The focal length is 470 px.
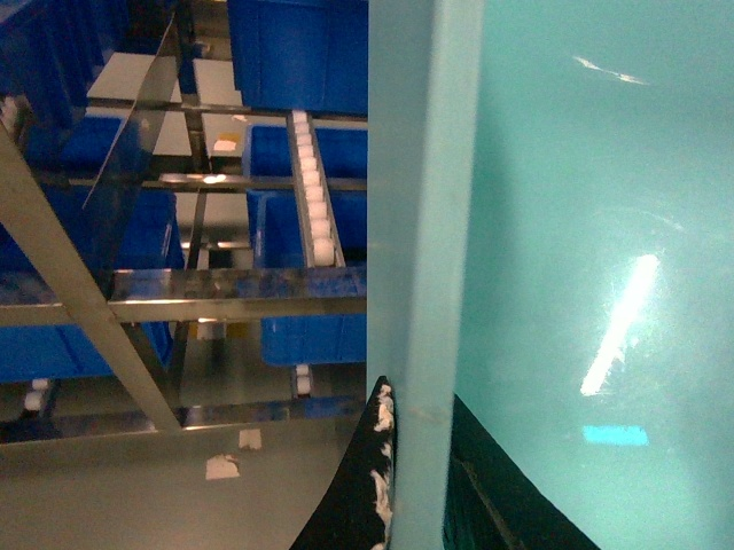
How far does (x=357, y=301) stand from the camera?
1.547 feet

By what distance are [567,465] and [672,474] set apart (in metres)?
0.039

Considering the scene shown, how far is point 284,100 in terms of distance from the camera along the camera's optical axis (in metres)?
0.709

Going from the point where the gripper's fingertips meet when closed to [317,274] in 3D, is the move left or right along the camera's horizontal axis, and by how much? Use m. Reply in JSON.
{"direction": "left", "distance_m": 0.066}

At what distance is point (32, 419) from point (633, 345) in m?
0.840

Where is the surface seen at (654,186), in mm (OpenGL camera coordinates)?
(91, 32, -149)

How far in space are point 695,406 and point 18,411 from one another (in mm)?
901

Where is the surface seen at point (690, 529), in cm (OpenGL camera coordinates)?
(11.5, -9.0, -16.6)

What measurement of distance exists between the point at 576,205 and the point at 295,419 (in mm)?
704

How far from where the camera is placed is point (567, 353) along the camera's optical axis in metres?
0.160

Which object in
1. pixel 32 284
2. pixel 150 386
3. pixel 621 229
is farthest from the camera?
pixel 150 386

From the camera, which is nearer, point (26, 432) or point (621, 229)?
point (621, 229)

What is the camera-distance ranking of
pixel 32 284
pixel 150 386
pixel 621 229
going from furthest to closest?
1. pixel 150 386
2. pixel 32 284
3. pixel 621 229

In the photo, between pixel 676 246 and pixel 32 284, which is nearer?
pixel 676 246

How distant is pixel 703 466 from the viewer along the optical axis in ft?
0.524

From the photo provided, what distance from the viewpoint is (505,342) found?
0.511 feet

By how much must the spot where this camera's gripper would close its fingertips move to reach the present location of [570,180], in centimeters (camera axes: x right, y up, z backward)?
(5.3, 5.5, -4.5)

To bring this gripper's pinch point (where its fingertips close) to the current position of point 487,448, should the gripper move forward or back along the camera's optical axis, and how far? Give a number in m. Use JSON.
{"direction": "back", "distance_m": 0.027}

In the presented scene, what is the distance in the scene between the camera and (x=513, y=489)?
0.067 metres

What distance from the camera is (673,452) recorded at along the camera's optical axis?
15.5 cm

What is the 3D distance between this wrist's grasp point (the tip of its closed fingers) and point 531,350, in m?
0.072

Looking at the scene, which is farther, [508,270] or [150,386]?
[150,386]

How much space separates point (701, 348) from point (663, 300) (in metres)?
0.025

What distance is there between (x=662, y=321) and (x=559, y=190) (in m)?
0.062

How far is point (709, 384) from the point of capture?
161mm

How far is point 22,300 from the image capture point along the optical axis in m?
0.396

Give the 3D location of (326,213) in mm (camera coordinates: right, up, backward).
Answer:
(-57, 83, -543)
